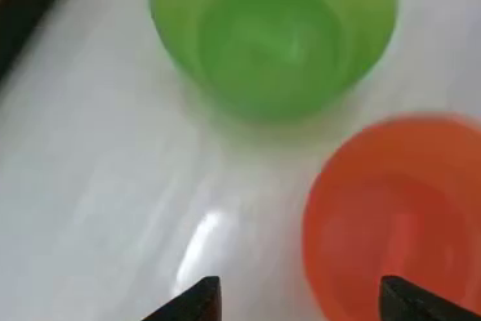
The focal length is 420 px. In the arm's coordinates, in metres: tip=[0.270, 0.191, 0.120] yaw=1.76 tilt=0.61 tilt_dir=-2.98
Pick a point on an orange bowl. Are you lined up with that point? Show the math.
Orange bowl: pixel (430, 210)
Spot straight below the gripper: (279, 314)
Gap right in the picture: about 0.077 m
Gap up in the picture: about 0.051 m
Picture right, in the arm's axes = (cos(yaw), sin(yaw)) = (cos(1.76), sin(1.76)) = (-0.188, 0.982)
Picture up, in the arm's axes = (-sin(yaw), cos(yaw)) = (-0.982, -0.188)
Move = gap right * picture right + gap up * picture up = 0.077 * (-0.188, 0.982) + 0.051 * (-0.982, -0.188) = (-0.065, 0.066) m
Goal = tip + move = (0.270, 0.191) + (-0.065, 0.066) = (0.205, 0.257) m
Length of the move = sqrt((-0.065)^2 + 0.066^2) = 0.093 m
Lined up (within 0.02 m)? 0.093 >= 0.02, so no
